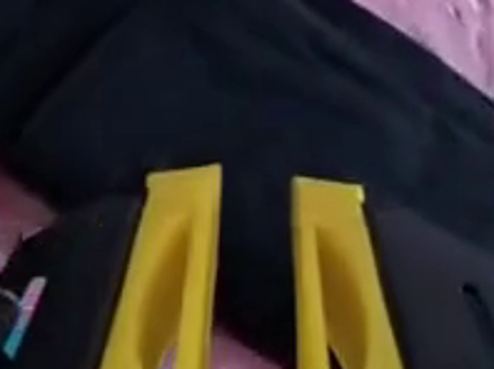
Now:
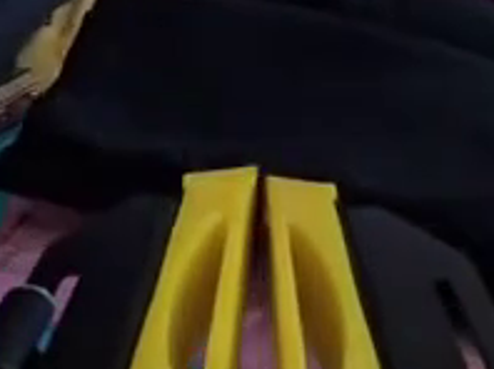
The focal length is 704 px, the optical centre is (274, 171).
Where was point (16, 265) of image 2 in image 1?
out of view
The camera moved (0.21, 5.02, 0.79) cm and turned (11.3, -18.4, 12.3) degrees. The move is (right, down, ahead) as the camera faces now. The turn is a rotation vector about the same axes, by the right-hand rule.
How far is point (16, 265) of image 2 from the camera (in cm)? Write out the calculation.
In image 1: out of view, so can't triangulate
Depth by eye ≈ 28.8 cm
